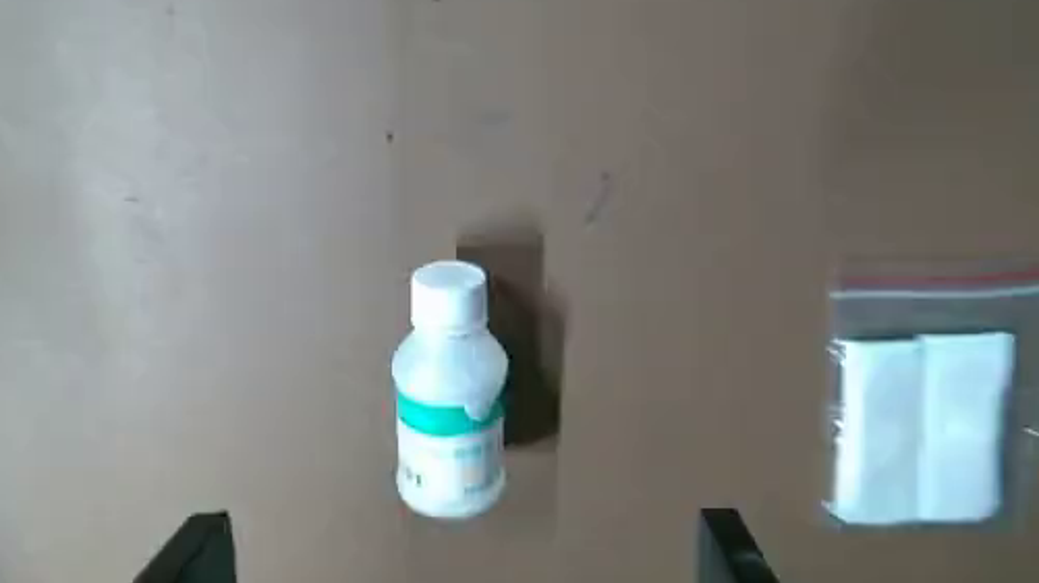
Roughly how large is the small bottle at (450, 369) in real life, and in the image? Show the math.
True span ≈ 10.3 cm
Edges: (450, 262), (450, 517)
Apparent span = 517 - 262 = 255 px
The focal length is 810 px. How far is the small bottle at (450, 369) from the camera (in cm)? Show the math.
Depth = focal length * true span / apparent span = 810 * 10.3 / 255 = 32.7 cm
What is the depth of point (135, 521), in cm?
40.1
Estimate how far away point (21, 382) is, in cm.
37.5
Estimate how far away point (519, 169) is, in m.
0.31
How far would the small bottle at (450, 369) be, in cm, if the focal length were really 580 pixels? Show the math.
Depth = focal length * true span / apparent span = 580 * 10.3 / 255 = 23.4 cm
